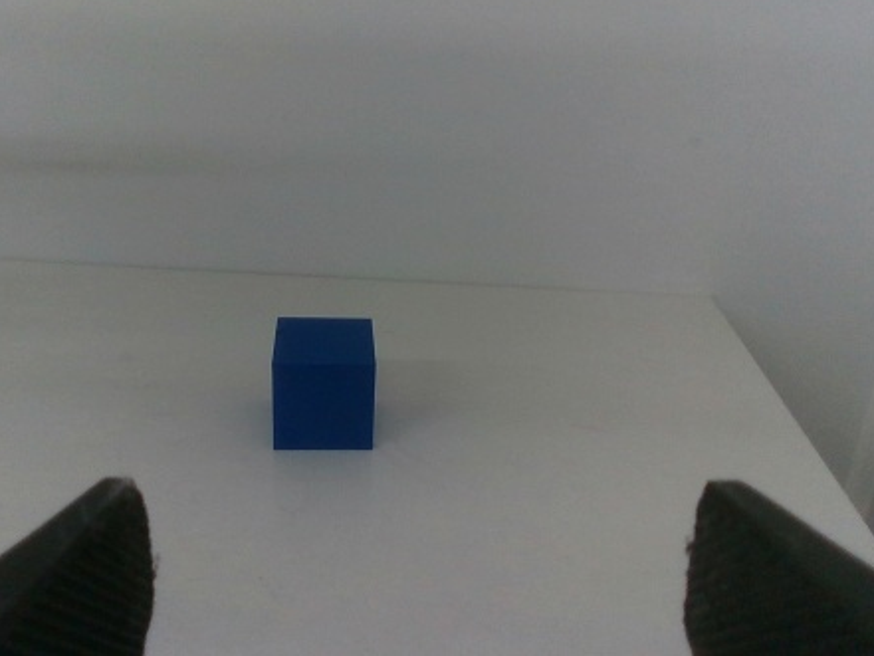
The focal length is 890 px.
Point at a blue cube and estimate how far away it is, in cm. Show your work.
Pixel: (322, 383)
Edges: (324, 318), (324, 448)
Span in pixels = 448 - 318 = 130 px
Physical span ≈ 6.8 cm
Depth = focal length * physical span / span in pixels = 890 * 6.8 / 130 = 46.6 cm
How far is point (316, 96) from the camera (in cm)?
61.6
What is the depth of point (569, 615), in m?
0.35
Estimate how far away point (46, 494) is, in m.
0.41
